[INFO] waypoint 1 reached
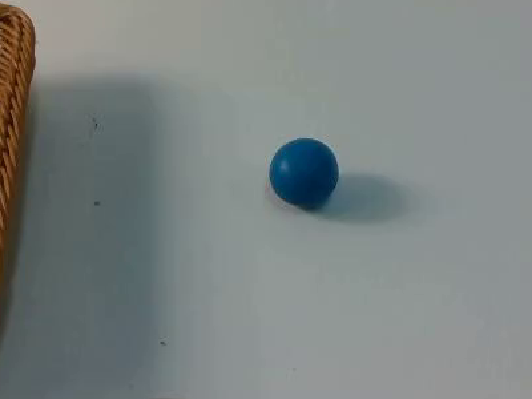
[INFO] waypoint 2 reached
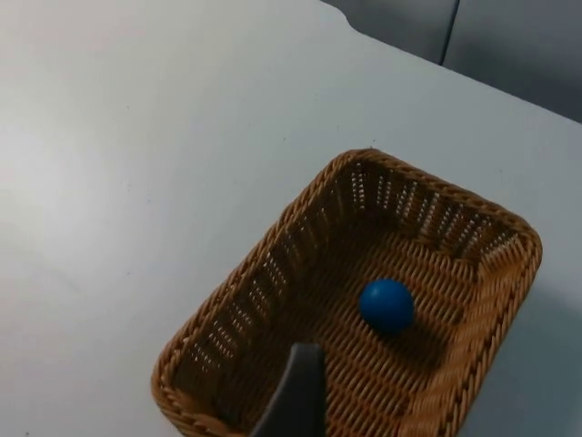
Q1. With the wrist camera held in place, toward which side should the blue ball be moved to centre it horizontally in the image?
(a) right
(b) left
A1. (b)

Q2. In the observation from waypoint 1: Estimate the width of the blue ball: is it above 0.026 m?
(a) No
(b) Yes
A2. (b)

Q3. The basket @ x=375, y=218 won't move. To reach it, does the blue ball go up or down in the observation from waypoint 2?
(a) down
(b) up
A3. (b)

